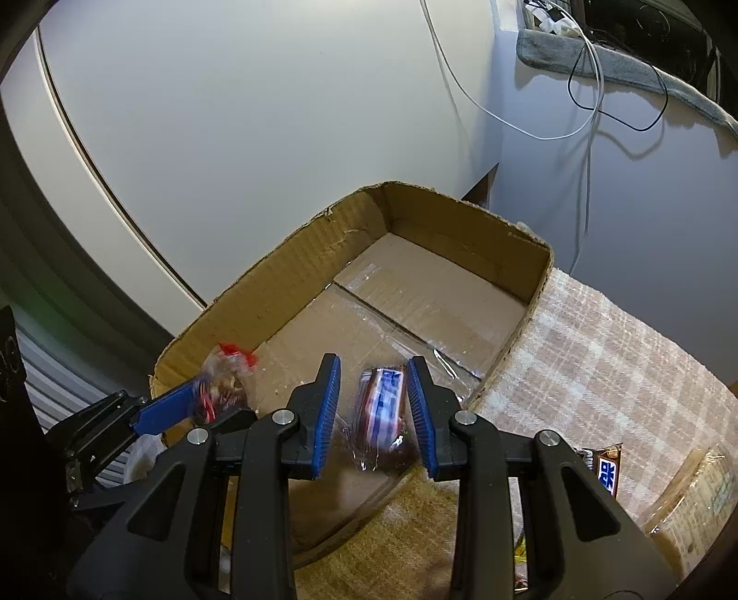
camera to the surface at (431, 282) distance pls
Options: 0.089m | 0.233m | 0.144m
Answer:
0.233m
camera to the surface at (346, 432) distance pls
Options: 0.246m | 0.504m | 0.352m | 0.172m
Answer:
0.172m
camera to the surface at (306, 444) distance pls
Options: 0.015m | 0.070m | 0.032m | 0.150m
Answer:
0.070m
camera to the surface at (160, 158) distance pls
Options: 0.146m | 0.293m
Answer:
0.146m
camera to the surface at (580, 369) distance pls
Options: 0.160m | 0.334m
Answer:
0.160m
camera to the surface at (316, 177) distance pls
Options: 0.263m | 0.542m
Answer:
0.263m
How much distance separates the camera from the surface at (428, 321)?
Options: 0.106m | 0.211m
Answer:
0.211m
